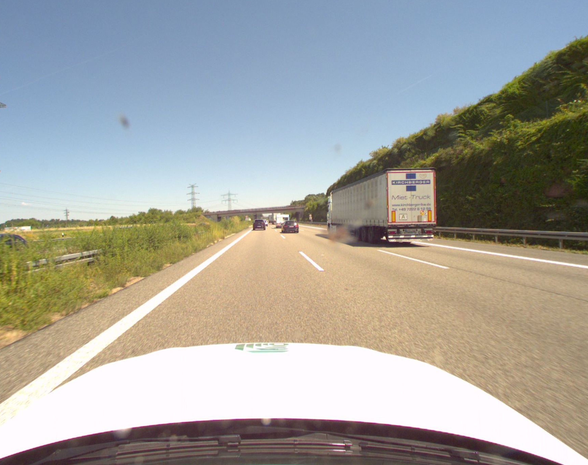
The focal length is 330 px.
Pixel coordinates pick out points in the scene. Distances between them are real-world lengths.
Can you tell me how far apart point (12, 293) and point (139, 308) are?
1968 millimetres

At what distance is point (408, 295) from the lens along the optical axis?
6703mm

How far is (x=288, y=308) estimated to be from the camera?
564 cm

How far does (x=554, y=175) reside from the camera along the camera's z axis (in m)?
19.9

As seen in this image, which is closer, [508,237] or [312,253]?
[312,253]

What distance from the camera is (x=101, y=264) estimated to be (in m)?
8.88

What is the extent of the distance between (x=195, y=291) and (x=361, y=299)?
11.1 feet

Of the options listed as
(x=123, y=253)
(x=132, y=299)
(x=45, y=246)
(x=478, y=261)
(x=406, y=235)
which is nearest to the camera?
(x=132, y=299)

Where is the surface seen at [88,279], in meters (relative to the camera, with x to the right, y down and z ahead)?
(-4.89, 1.10, 7.34)

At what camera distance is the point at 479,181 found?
2628cm

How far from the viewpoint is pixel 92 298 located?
238 inches

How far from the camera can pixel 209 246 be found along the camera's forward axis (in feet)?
63.6

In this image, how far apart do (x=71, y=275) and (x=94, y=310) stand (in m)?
1.64

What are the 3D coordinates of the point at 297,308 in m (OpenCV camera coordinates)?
(0.03, 1.26, 5.67)

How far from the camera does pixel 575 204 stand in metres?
18.8

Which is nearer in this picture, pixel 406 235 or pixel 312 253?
pixel 312 253

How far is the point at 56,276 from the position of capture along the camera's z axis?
18.7 ft

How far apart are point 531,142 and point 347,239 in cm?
1259

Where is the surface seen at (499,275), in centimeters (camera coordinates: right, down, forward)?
(514, 105, 910)

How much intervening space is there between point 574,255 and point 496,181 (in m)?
12.5

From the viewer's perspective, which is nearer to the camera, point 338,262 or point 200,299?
point 200,299

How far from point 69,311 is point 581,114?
79.3 ft

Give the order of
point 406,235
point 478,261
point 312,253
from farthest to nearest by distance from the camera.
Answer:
1. point 406,235
2. point 312,253
3. point 478,261
